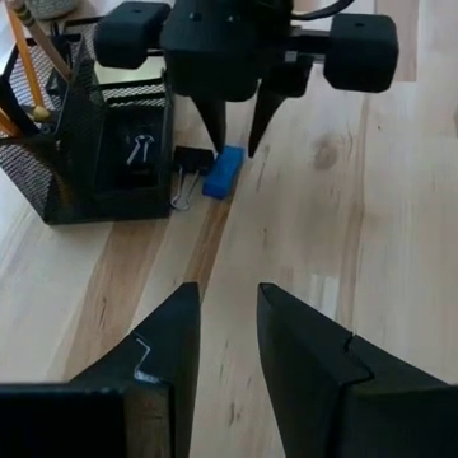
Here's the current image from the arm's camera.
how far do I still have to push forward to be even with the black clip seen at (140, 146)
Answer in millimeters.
260 millimeters from the fingertips.
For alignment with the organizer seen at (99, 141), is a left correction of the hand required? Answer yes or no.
Yes.
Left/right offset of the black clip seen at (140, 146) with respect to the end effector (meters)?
0.060 meters to the left, approximately.
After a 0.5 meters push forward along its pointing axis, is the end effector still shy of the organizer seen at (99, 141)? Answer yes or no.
No.
